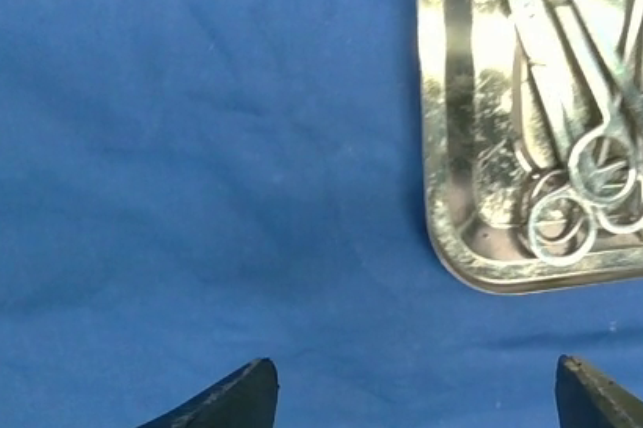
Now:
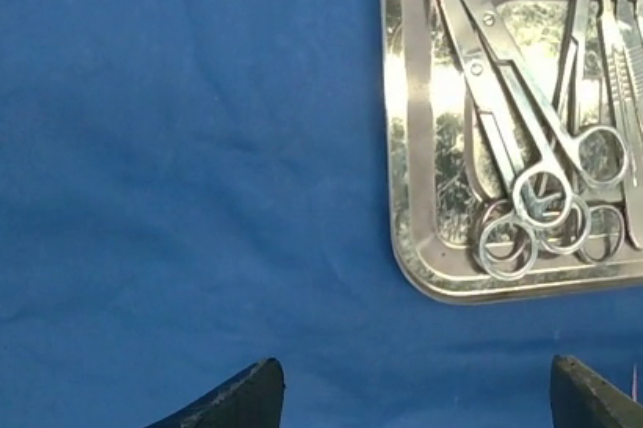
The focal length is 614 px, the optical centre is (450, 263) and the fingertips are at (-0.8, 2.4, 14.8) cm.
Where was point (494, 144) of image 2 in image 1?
[548, 103]
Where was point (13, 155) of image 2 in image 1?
out of view
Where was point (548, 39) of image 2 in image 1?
out of view
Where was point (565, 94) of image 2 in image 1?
[632, 42]
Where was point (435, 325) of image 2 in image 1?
[475, 318]
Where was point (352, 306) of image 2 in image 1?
[378, 298]
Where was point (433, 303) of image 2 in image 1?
[473, 293]
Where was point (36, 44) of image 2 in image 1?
out of view
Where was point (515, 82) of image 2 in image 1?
[574, 27]
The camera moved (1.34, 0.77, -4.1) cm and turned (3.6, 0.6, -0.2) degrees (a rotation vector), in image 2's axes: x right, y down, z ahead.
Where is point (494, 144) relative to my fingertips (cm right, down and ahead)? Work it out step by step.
Match in image 1: (548, 103)
Lens distortion: small
Corrected for the turn = (548, 103) rotated by (-3.6, -0.6, 0.2) degrees = (541, 144)
Disparity in x = 541 - 494 = 47 px
Pixels from centre = 541 - 450 = 91 px
Depth = (focal length × move right - pixels from centre × move ahead) / disparity = (614 × 1.34 - 91 × (-4.1)) / 47 = (822.76 - (-373.1)) / 47 = 1195.86 / 47 = 25.4 cm
Right of the camera = (x - centre x) × depth / focal length = (494 - 450) × 25.4 / 614 = 1.8 cm
Down from the camera = (y - centre y) × depth / focal length = (144 - 263) × 25.4 / 614 = -4.9 cm
Offset = (right, down, depth) - fingertips = (1.8, -4.9, 25.4) - (-0.8, 2.4, 14.8) = (2.6, -7.3, 10.6) cm
Would the fingertips close on that exact spot? no
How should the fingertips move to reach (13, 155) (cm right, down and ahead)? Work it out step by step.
Match in image 1: out of view, so can't triangulate
Depth by eye ≈ 21.1 cm
Right of the camera ≈ -15.3 cm
Down from the camera ≈ -3.8 cm
Offset = (right, down, depth) - fingertips = (-15.3, -3.8, 21.1) - (-0.8, 2.4, 14.8) = (-14.5, -6.2, 6.3) cm
Would the fingertips close on that exact spot? no
